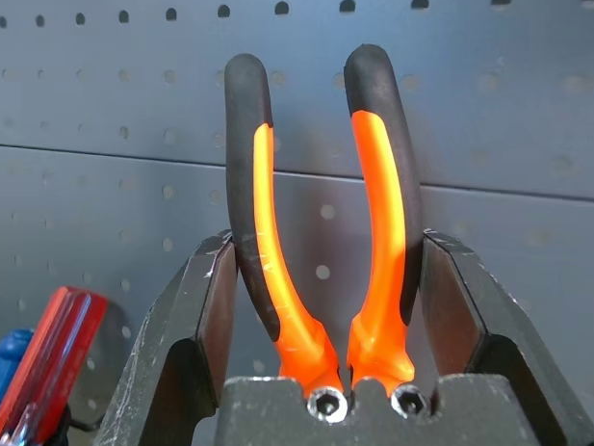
What's the distance from my viewpoint to the spot at pixel column 174, row 228? Answer: 18.1 centimeters
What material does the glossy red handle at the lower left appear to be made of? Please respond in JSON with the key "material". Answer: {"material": "plastic"}
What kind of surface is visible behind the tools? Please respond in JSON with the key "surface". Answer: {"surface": "grey perforated panel"}
I want to know how far the spot at pixel column 504, row 423 is from the camera. Answer: 6.1 centimeters
Figure out whether the spot at pixel column 362, row 191 or the orange-and-black pliers at column 381, row 230 is nearer the camera. Answer: The orange-and-black pliers at column 381, row 230
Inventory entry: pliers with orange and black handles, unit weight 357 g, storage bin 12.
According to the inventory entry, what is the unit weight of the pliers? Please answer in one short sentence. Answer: The unit weight of the pliers is 357 g.
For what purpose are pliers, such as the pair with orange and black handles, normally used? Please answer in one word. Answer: Gripping
